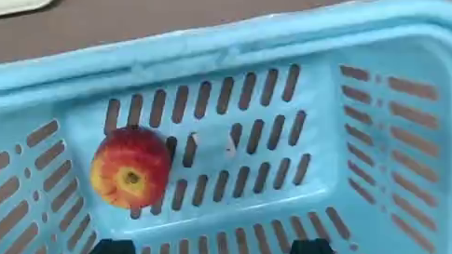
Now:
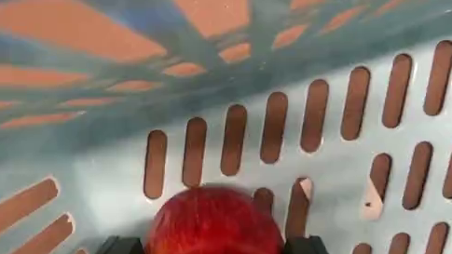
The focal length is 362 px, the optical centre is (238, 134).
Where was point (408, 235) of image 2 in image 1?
[248, 168]
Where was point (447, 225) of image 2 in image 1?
[269, 164]
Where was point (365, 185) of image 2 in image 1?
[227, 139]
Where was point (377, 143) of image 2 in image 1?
[235, 117]
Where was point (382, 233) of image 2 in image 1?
[234, 166]
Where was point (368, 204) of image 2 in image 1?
[228, 149]
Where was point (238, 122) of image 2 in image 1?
[160, 99]
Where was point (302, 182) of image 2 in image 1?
[193, 135]
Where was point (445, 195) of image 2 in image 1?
[268, 148]
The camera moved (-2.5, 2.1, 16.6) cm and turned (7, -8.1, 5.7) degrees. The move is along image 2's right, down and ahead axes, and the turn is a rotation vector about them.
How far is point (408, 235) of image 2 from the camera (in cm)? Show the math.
Same point in image 1: (248, 168)
Lens distortion: small
Corrected for the turn = (248, 168) rotated by (-7, 8.1, -5.7) degrees = (306, 210)
Parallax in x = 306 - 408 = -102 px
Pixels from centre = 306 - 238 = 68 px
Depth = (focal length * move right - pixels from centre * move ahead) / parallax = (362 * (-2.5) - 68 * 16.6) / (-102) = (-905 - 1128.8) / (-102) = -2033.8 / (-102) = 19.9 cm
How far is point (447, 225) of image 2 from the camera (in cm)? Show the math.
Same point in image 1: (269, 164)
Lens distortion: small
Corrected for the turn = (269, 164) rotated by (-7, 8.1, -5.7) degrees = (328, 204)
Parallax in x = 328 - 447 = -119 px
Pixels from centre = 328 - 238 = 90 px
Depth = (focal length * move right - pixels from centre * move ahead) / parallax = (362 * (-2.5) - 90 * 16.6) / (-119) = (-905 - 1494) / (-119) = -2399 / (-119) = 20.2 cm
